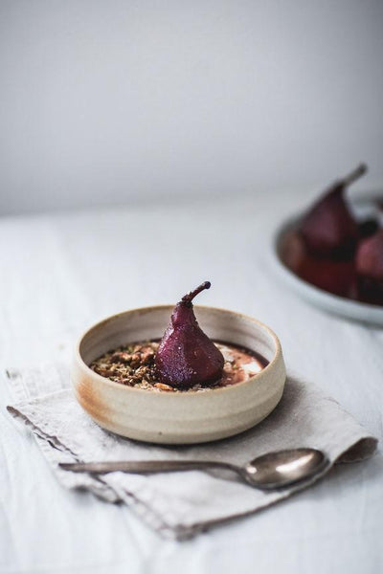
Prompt: Is the gray linen napkin located at (176,488) farther from the camera than the spot at (41,386), or is it the other way around?
Response: That's the spot at (41,386).

Prompt: What's the distance to the bowl rim located at (190,392) from the camera position? A rough figure will do.
Response: About 72 cm from the camera.

Prompt: how far away is the bowl rim located at (190,392) from the ceramic bowl located at (179,405)
A rough figure will do.
Response: Roughly 1 cm in a straight line.

Prompt: Tell me the distance from the viewpoint to the ceramic bowl located at (179,405). A rough figure will do.
Response: It's 72 cm away.

Prompt: Find the distance between the spot at (179,384) and the camera. A rough figure will do.
Response: It's 77 cm away.

Prompt: The spot at (224,318) is how far from the camera? A rough figure will do.
Response: 85 cm.

